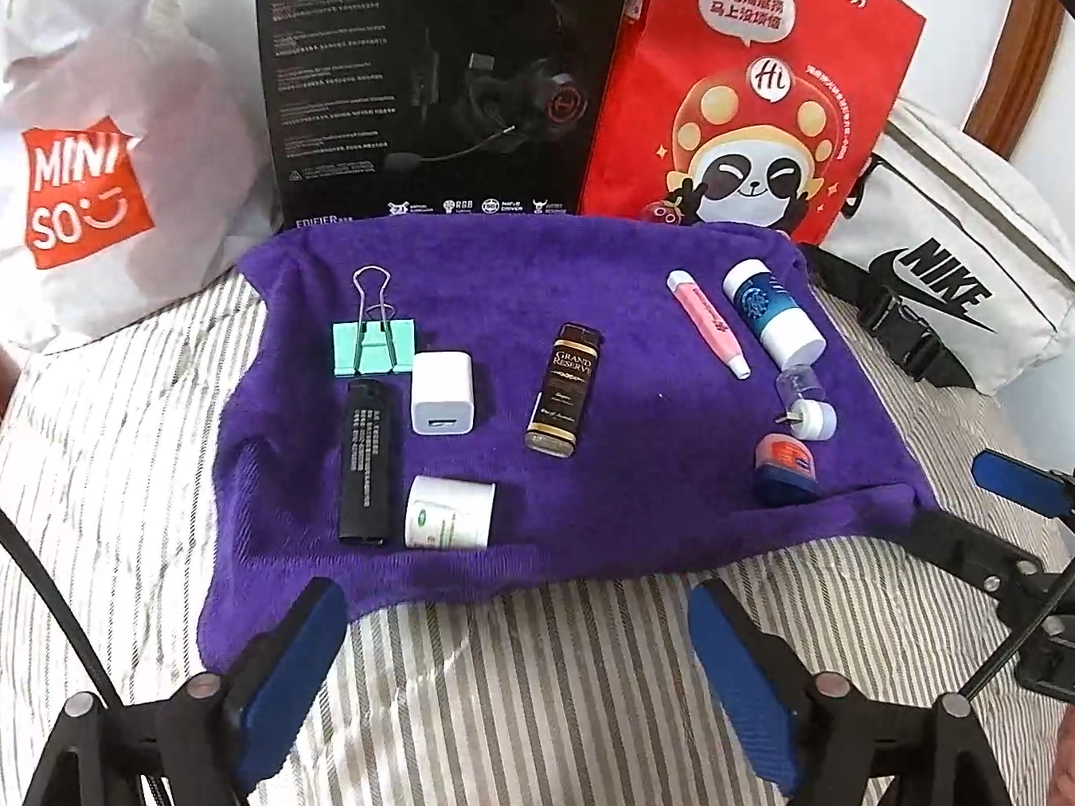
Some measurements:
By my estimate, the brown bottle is 232 mm from the camera.
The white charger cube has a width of 27 mm.
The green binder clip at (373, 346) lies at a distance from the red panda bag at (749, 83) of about 290 mm.
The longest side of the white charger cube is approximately 38 mm.
